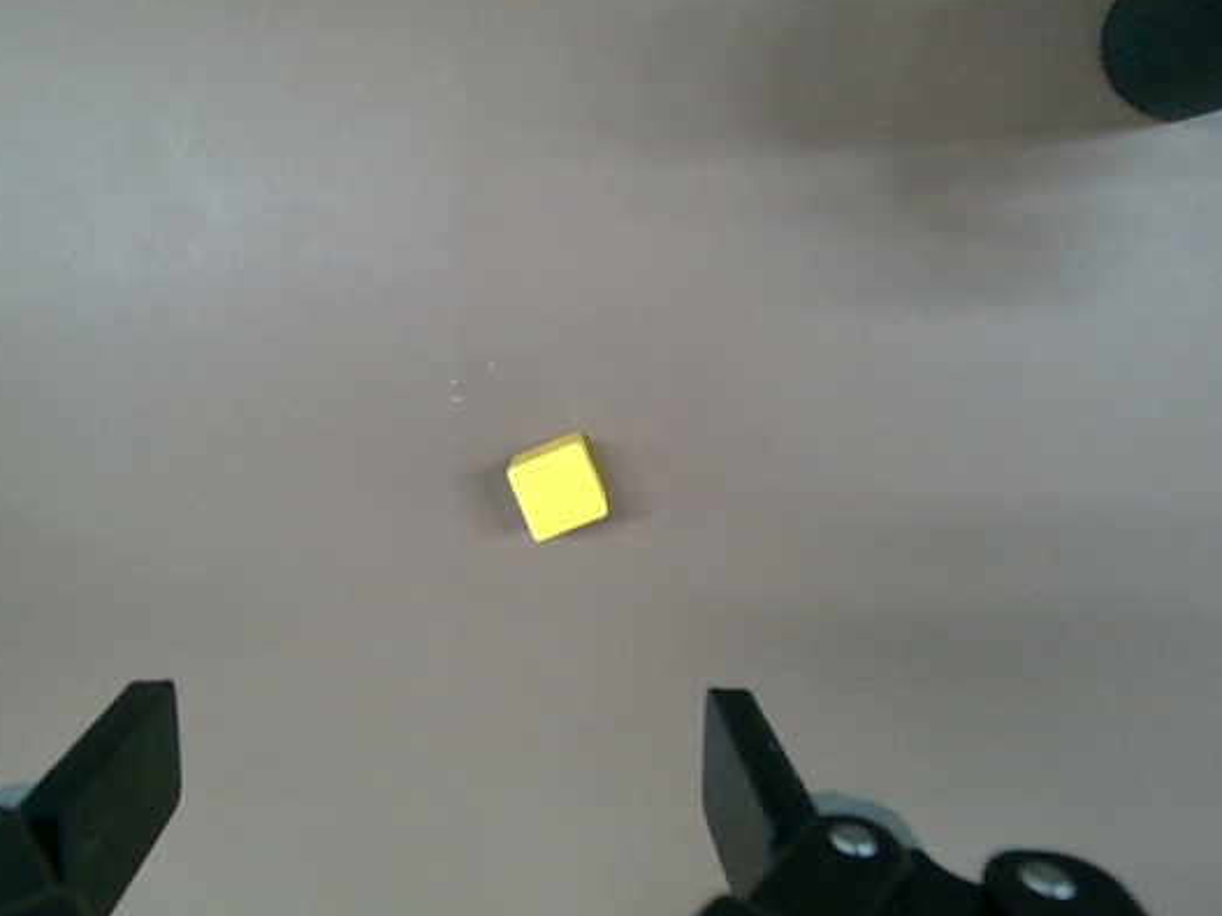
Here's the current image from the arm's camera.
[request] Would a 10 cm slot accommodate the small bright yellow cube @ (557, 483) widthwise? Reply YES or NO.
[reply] YES
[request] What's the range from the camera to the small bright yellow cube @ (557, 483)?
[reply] 55.9 cm
